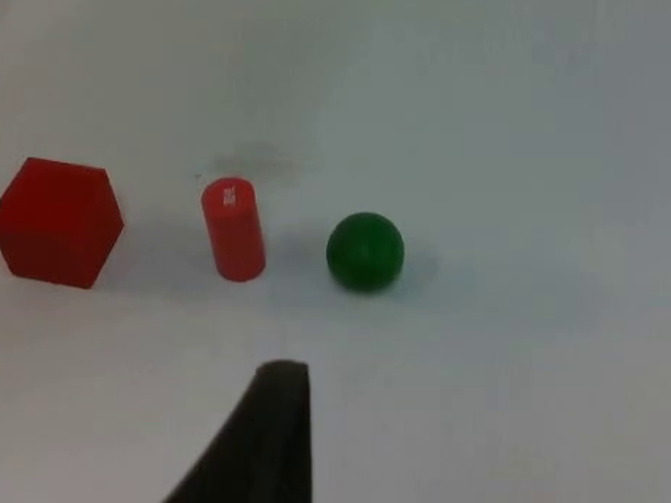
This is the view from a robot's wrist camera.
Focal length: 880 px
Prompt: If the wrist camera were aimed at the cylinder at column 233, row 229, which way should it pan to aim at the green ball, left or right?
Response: Right

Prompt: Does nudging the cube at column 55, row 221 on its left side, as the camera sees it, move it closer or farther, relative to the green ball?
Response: Closer

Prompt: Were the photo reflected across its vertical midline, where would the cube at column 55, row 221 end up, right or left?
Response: Right

